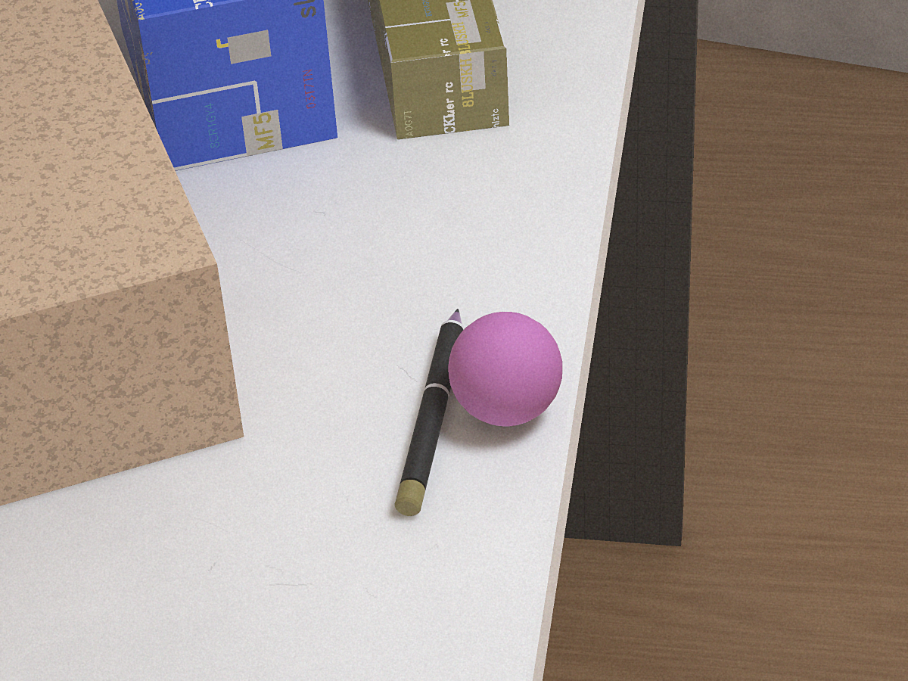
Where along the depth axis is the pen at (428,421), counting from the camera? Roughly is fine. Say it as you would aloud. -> seventy-six centimetres
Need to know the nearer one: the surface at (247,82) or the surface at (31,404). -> the surface at (31,404)
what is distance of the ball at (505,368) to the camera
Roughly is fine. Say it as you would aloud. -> seventy-five centimetres
